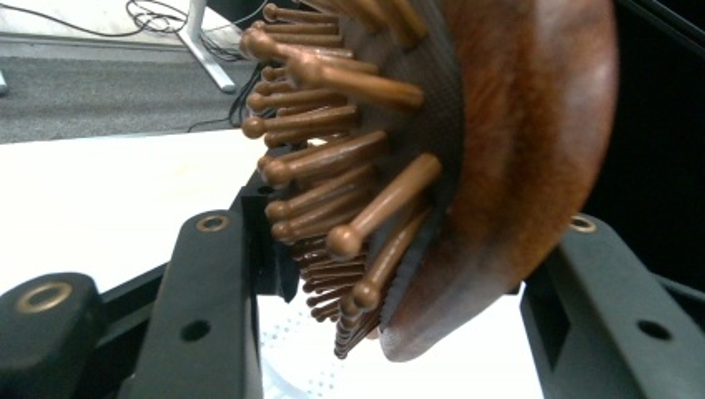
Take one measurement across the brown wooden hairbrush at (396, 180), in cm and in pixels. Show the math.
Real size ≈ 5.6 cm
Edge pixels: (266, 180), (594, 180)
Size in the image = 594 - 266 = 328 px
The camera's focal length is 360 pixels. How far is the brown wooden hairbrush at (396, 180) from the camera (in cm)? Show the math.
Depth = focal length * real size / size in the image = 360 * 5.6 / 328 = 6.1 cm
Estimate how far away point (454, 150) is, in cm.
6.2
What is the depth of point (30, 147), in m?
0.301
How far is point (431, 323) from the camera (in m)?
0.082
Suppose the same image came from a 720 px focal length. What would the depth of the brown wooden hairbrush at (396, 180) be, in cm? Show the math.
Depth = focal length * real size / size in the image = 720 * 5.6 / 328 = 12.3 cm
